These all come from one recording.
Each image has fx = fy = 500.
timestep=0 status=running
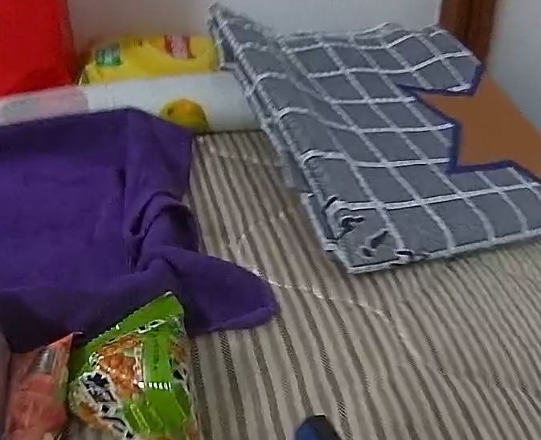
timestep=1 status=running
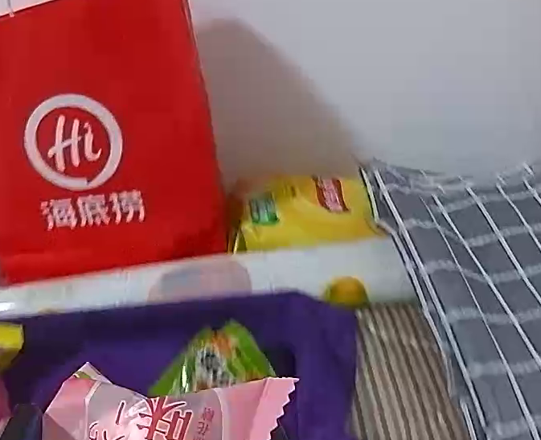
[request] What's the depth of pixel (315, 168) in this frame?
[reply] approximately 21.5 inches
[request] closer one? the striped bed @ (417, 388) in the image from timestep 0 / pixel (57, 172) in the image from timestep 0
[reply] the striped bed @ (417, 388) in the image from timestep 0
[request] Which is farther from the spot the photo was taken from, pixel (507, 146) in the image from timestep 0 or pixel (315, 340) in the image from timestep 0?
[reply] pixel (507, 146) in the image from timestep 0
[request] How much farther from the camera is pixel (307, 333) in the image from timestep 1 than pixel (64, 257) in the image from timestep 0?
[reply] 3.3 inches
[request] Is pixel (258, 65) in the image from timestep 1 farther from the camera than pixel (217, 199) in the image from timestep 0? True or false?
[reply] true
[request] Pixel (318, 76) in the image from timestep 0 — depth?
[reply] approximately 16.9 inches
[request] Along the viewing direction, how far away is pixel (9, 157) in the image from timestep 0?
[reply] approximately 13.8 inches
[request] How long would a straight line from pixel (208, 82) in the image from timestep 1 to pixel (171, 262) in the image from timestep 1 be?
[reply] approximately 7.5 inches
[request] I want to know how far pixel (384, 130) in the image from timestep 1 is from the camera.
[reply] approximately 21.1 inches
